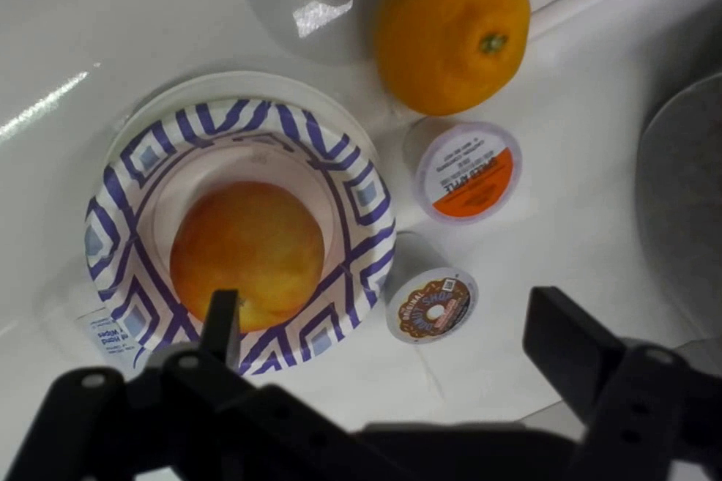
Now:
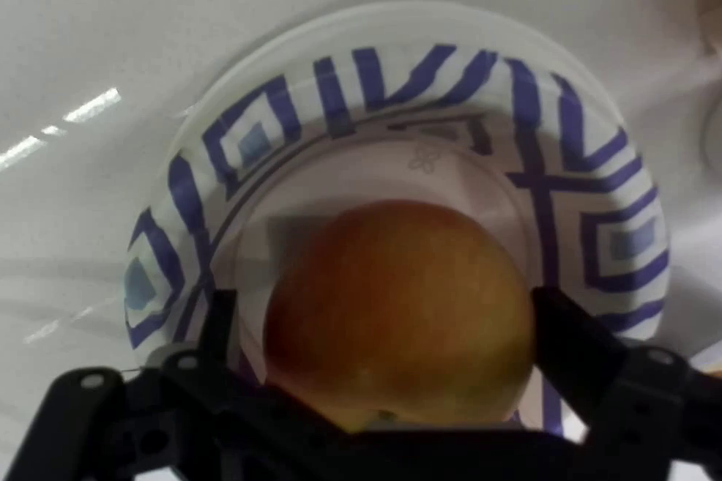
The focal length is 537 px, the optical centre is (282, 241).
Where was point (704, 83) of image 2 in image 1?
[396, 129]
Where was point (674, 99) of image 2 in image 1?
[382, 138]
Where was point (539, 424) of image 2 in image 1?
[329, 328]
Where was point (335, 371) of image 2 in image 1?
[194, 301]
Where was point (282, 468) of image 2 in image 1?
on the gripper
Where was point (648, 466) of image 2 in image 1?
on the gripper
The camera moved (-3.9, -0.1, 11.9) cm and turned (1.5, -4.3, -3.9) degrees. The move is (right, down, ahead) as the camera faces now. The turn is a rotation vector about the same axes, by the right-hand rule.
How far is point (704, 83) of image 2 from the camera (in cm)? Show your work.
Same point in image 1: (396, 129)
Lens distortion: small
Without the rotation = (396, 129) rotated by (-1.5, 4.3, 3.9) degrees = (445, 151)
Disparity in x = 445 - 704 = -259 px
Pixels from centre = 445 - 282 = 163 px
Depth = (focal length × move right - pixels from centre × move ahead) / disparity = (537 × (-3.9) - 163 × 11.9) / (-259) = (-2094.3 - 1939.7) / (-259) = -4034 / (-259) = 15.6 cm
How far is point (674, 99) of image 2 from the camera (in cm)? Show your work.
Same point in image 1: (382, 138)
Lens distortion: small
Without the rotation = (382, 138) rotated by (-1.5, 4.3, 3.9) degrees = (430, 159)
Disparity in x = 430 - 674 = -244 px
Pixels from centre = 430 - 282 = 148 px
Depth = (focal length × move right - pixels from centre × move ahead) / disparity = (537 × (-3.9) - 148 × 11.9) / (-244) = (-2094.3 - 1761.2) / (-244) = -3855.5 / (-244) = 15.8 cm
